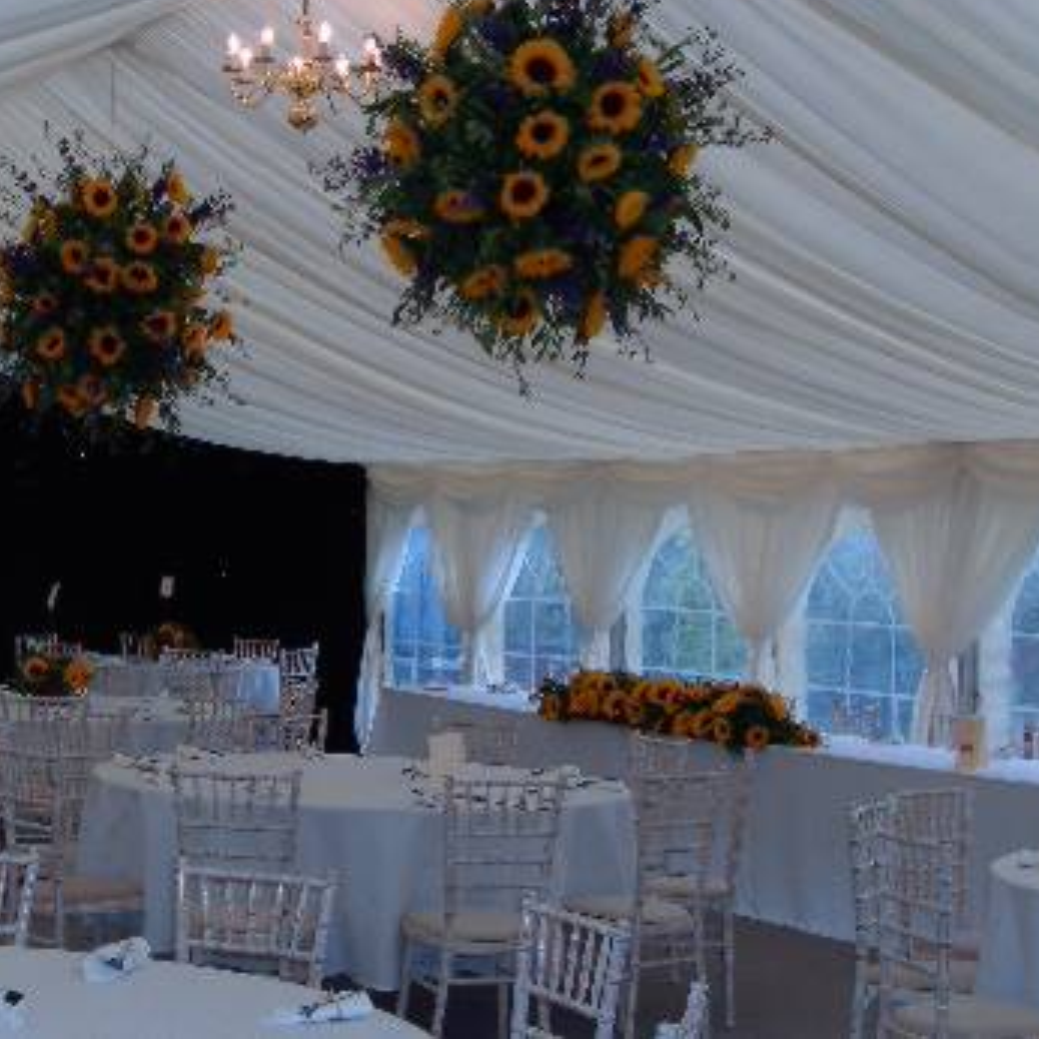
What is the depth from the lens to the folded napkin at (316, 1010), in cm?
430.5
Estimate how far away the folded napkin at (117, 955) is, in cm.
466.4
